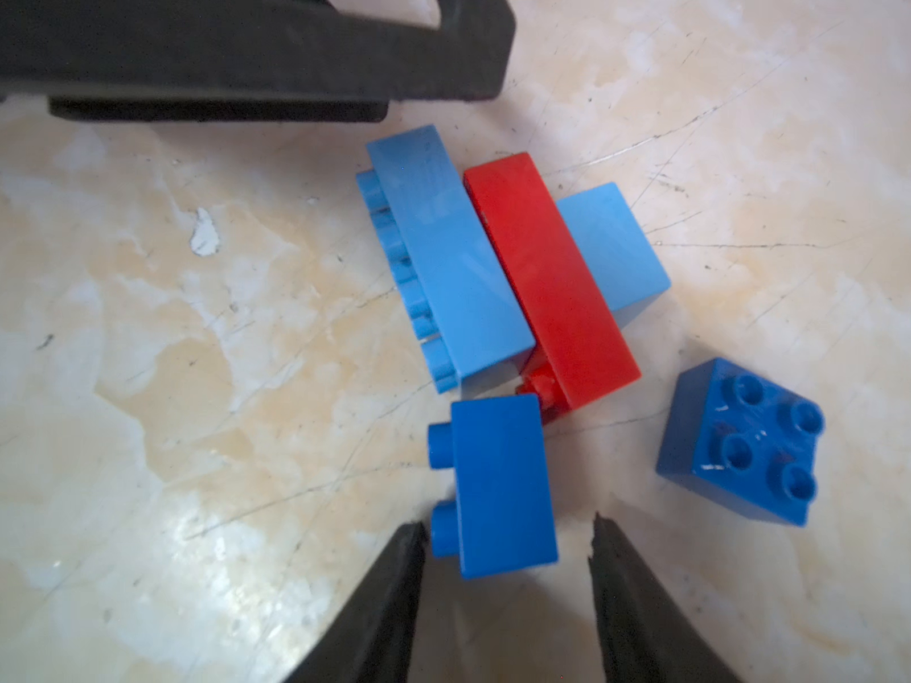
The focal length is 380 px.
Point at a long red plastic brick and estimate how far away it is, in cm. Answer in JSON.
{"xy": [581, 363], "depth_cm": 8.8}
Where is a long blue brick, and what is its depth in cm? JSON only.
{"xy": [471, 328], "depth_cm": 8.8}
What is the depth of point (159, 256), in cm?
11.6
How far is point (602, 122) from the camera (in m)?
0.155
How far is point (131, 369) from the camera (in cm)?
10.5
